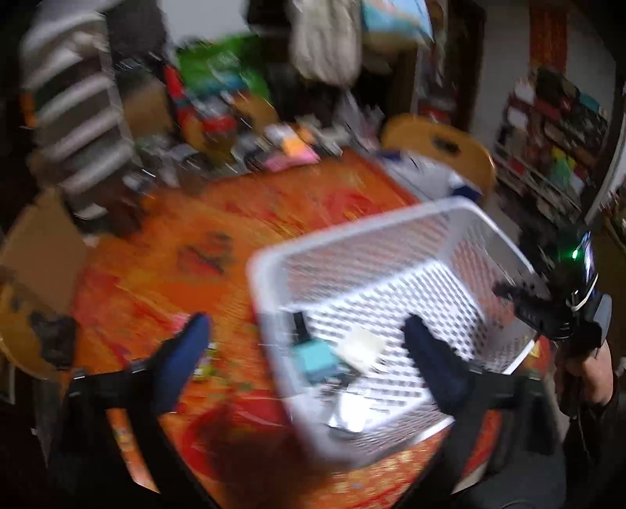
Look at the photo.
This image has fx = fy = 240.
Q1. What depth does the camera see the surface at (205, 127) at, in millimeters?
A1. Looks like 519 mm.

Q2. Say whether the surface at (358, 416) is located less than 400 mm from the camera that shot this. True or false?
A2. true

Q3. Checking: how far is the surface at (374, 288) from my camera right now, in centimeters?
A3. Close to 33.7 cm.

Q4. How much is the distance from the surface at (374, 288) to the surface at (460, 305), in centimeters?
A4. Somewhere around 14.4 cm.

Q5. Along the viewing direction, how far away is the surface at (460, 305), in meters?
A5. I'd say 0.304 m.

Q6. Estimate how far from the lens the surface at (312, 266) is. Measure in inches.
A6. The camera is 10.5 in from the surface at (312, 266).

